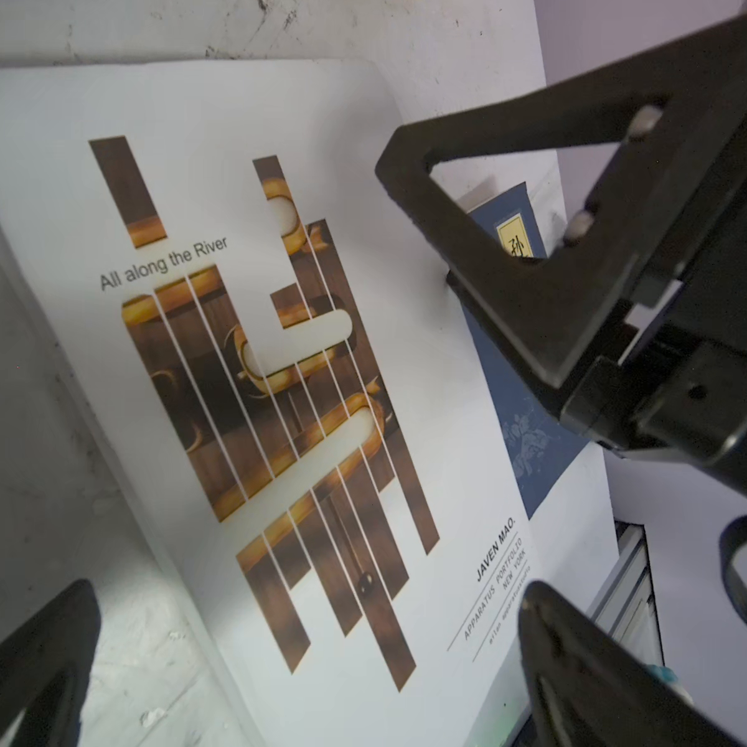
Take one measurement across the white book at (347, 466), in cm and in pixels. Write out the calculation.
Real size ≈ 30.6 cm
Opposite edges: (130, 66), (479, 709)
Apparent size = √((479 − 130)² + (709 − 66)²) = 732 px
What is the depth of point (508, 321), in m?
0.087
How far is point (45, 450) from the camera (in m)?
0.121
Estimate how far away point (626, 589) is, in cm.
41.6
